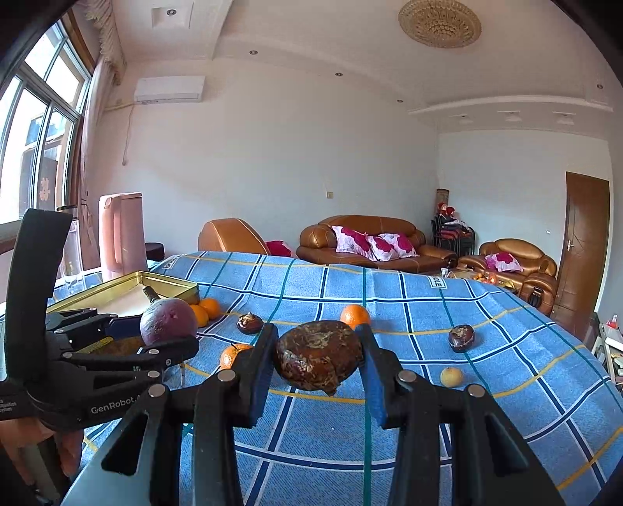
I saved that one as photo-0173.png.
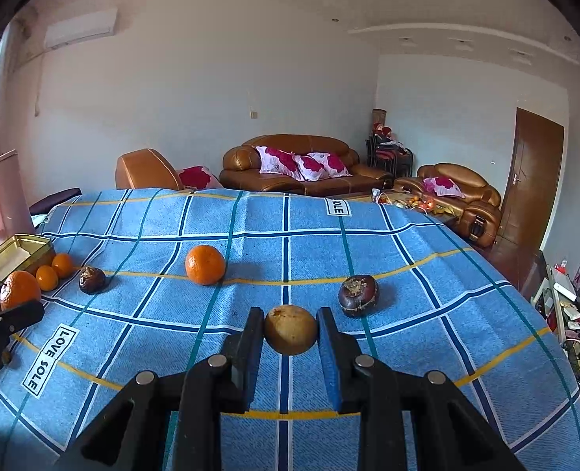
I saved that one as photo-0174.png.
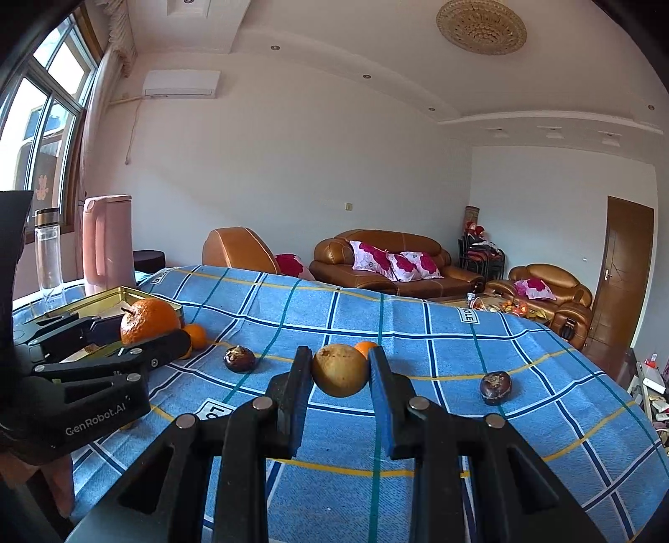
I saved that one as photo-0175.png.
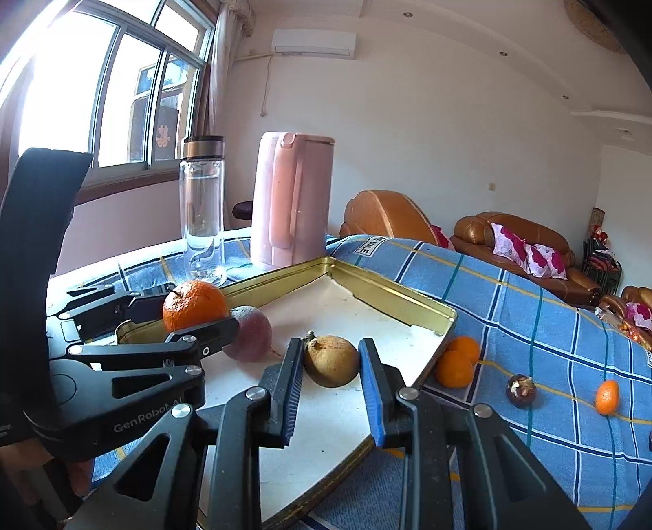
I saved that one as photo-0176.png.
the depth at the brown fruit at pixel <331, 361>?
0.11 metres
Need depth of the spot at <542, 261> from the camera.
1.85 metres
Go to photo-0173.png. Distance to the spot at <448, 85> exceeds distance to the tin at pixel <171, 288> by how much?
1.78 metres
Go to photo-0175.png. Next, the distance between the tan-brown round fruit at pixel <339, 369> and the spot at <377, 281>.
2.19 metres
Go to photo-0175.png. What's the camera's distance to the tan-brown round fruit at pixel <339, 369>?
0.10 metres
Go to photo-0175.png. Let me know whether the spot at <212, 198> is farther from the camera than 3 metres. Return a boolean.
false
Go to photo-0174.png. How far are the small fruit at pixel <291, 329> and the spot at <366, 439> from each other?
0.07 metres
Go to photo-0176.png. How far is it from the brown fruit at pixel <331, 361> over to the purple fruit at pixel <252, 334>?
0.11 metres
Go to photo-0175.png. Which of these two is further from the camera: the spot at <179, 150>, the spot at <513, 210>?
the spot at <513, 210>
